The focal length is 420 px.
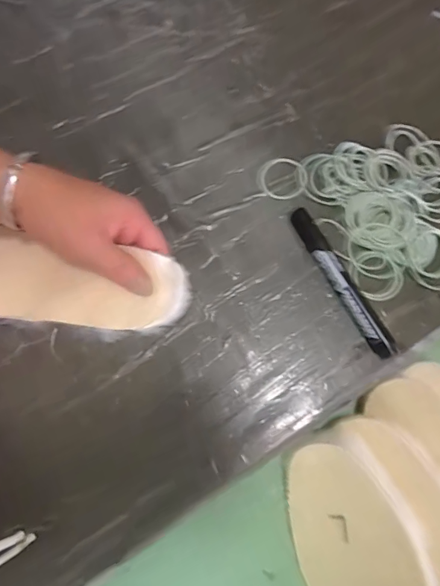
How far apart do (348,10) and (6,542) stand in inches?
21.40

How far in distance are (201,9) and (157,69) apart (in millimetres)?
84

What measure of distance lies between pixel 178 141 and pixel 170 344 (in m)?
0.190

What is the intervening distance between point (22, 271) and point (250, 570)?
31.1cm

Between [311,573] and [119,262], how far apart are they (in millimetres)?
289

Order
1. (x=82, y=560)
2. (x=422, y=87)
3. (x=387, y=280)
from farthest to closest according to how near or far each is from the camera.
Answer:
(x=422, y=87)
(x=387, y=280)
(x=82, y=560)

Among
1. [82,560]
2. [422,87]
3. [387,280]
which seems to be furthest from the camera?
[422,87]

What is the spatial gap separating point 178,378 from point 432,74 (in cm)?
37.9

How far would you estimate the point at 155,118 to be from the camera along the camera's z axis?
395 millimetres

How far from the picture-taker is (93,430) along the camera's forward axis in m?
0.336

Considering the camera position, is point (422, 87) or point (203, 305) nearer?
point (203, 305)

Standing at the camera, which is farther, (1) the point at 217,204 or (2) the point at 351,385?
(1) the point at 217,204

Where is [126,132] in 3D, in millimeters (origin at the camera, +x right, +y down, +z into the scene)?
(-88, -152, 392)

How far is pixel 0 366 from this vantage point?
0.343 m

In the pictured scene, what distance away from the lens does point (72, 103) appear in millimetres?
401

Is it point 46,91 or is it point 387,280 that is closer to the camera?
point 387,280

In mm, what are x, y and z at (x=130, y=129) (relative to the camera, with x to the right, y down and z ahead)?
(-85, -155, 394)

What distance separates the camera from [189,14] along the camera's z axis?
423 mm

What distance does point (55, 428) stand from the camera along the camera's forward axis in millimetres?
335

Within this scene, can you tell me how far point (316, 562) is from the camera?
334 millimetres

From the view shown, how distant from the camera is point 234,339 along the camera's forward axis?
0.348 metres

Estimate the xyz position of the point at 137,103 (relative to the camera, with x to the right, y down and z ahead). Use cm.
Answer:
(-8.0, -18.4, 40.2)

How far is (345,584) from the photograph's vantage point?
322mm
